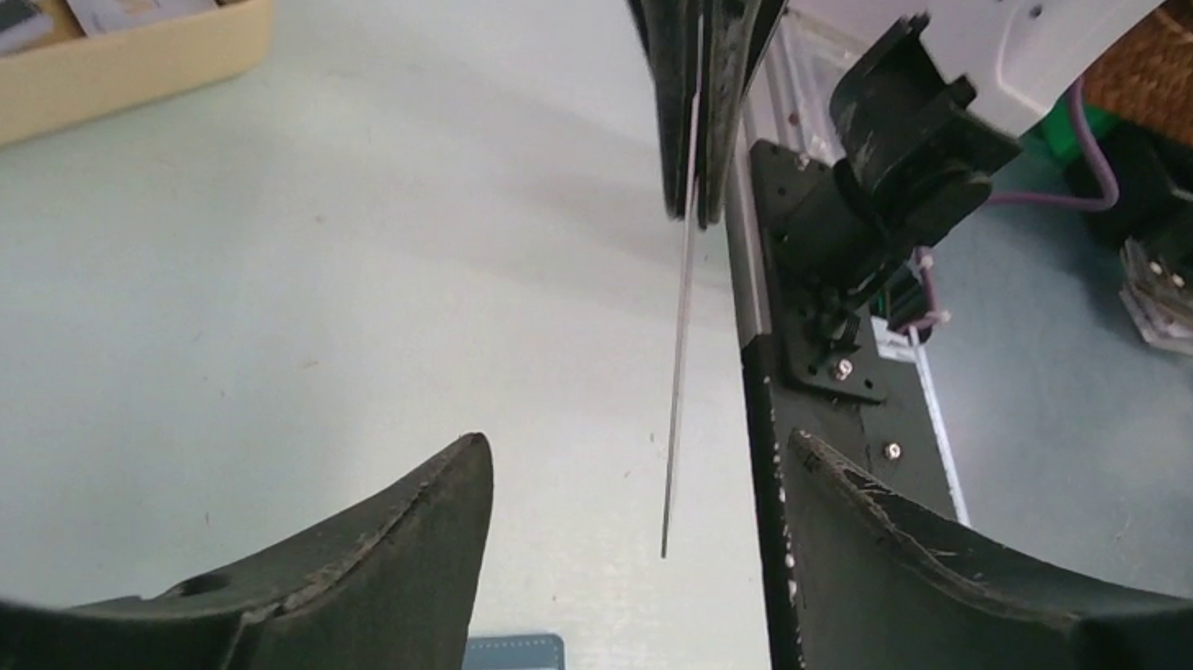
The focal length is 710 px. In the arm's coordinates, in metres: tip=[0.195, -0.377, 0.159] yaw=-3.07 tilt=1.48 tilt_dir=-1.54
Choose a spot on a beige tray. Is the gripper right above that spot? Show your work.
Beige tray: pixel (45, 89)
Going straight down, the gripper lands at: (477, 618)
Offset right in the image ≈ -0.197 m
Offset up in the image ≈ 0.171 m
Image right, in the arm's axes = (cos(yaw), sin(yaw)) = (cos(-3.07), sin(-3.07)) = (-0.997, -0.072)
Image up, in the arm's axes = (-sin(yaw), cos(yaw)) = (0.072, -0.997)
Move = offset right · image right + offset up · image up = -0.197 · (-0.997, -0.072) + 0.171 · (0.072, -0.997) = (0.209, -0.156) m
Target = tip + move = (0.195, -0.377) + (0.209, -0.156) = (0.404, -0.533) m
Distance to move = √(0.209² + (-0.156)²) = 0.261 m
Lined up (within 0.02 m)? 0.261 ≥ 0.02, so no
